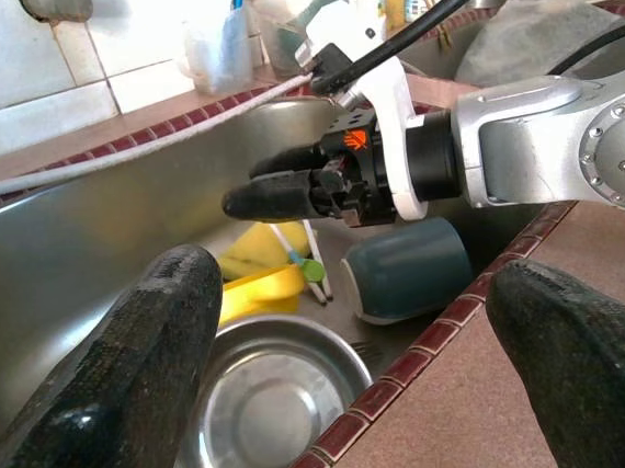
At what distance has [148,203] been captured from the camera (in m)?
0.416

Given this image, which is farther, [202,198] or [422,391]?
[202,198]

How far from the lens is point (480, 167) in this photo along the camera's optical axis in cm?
21.4

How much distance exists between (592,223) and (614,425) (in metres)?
0.203

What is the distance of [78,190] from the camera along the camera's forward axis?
1.214ft

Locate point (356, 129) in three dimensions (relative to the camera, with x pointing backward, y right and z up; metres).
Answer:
(-0.228, 0.023, 0.054)

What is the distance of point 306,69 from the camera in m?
0.218

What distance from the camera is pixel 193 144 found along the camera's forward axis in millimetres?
427

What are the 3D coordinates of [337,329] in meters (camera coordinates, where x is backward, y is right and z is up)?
(-0.397, 0.022, -0.086)

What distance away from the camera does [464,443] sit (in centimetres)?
14.5

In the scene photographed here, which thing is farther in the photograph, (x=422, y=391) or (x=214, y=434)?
(x=214, y=434)

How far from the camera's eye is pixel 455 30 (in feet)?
2.228

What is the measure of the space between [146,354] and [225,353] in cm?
26.5

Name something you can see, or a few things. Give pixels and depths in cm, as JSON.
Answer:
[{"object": "dark teal cup", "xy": [409, 267], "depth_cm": 35.8}]

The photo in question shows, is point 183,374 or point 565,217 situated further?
point 565,217

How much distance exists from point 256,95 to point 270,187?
0.253 m

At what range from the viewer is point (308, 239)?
0.468m

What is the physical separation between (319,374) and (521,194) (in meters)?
0.182
